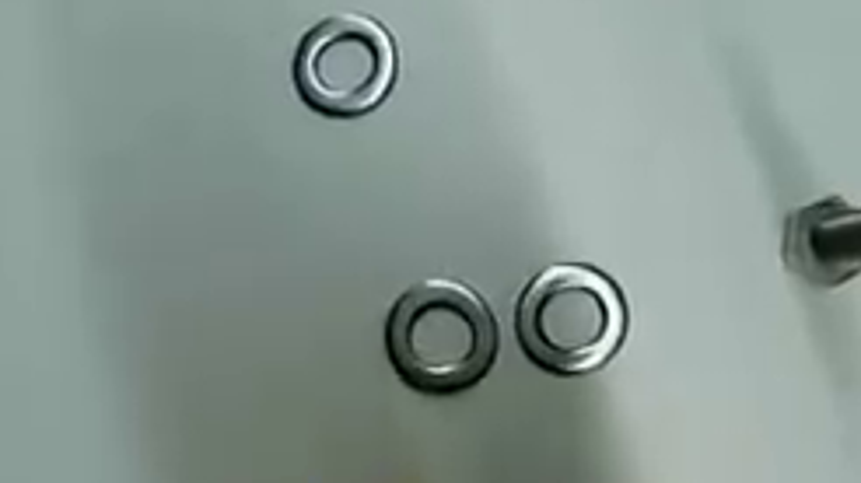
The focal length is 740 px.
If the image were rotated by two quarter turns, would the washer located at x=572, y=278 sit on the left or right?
Left
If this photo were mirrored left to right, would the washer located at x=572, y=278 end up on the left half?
Yes
